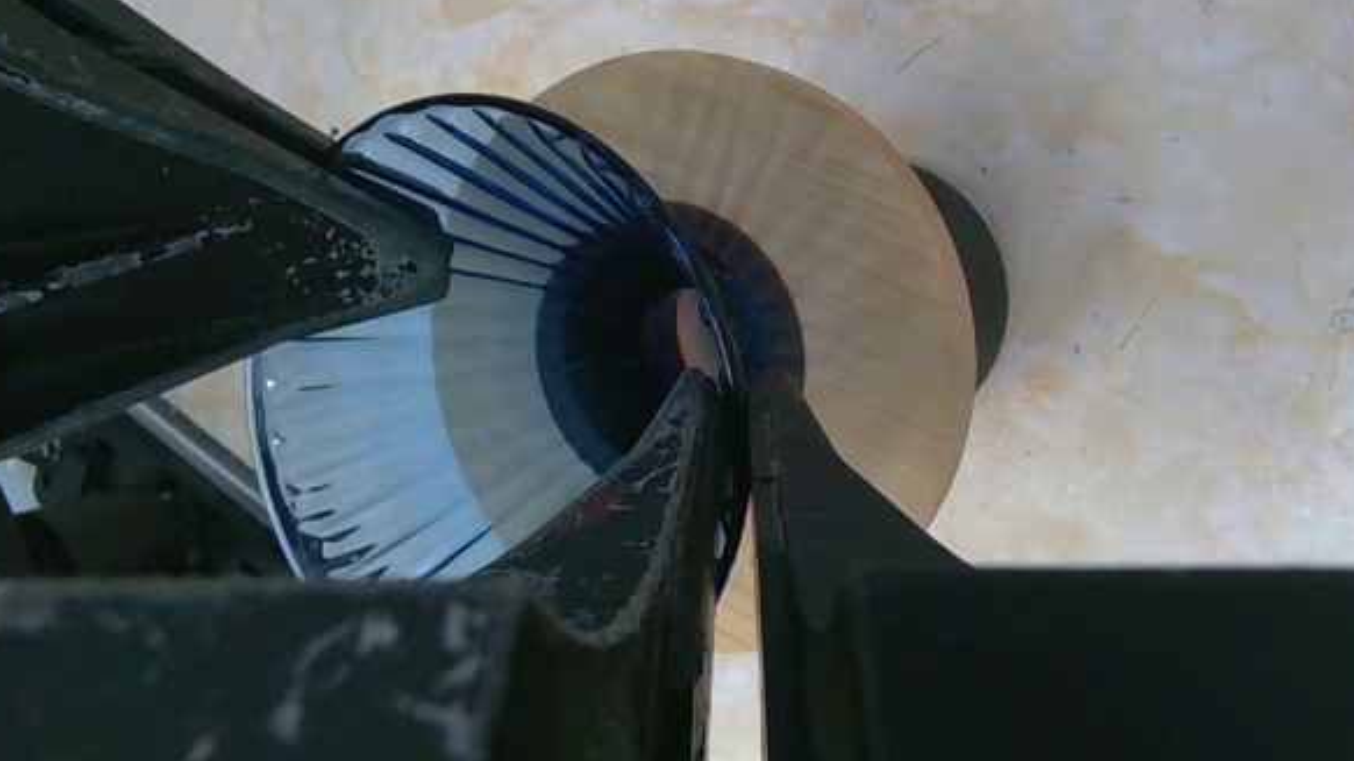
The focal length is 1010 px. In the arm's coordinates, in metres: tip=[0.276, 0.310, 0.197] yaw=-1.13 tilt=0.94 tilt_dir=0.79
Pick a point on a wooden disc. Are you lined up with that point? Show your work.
Wooden disc: at (752, 150)
Going straight down, the gripper lands at: (834, 361)
Gap right in the picture ≈ -0.016 m
Gap up in the picture ≈ 0.039 m
Picture right, in the arm's axes = (cos(yaw), sin(yaw)) = (cos(-1.13), sin(-1.13)) = (0.427, -0.904)
Picture up, in the arm's axes = (-sin(yaw), cos(yaw)) = (0.904, 0.427)
Move = gap right × picture right + gap up × picture up = -0.016 × (0.427, -0.904) + 0.039 × (0.904, 0.427) = (0.028, 0.031) m
Goal = tip + move = (0.276, 0.310) + (0.028, 0.031) = (0.304, 0.341) m
Length of the move = √(0.028² + 0.031²) = 0.042 m
Lined up (within 0.02 m)? 0.042 ≥ 0.02, so no
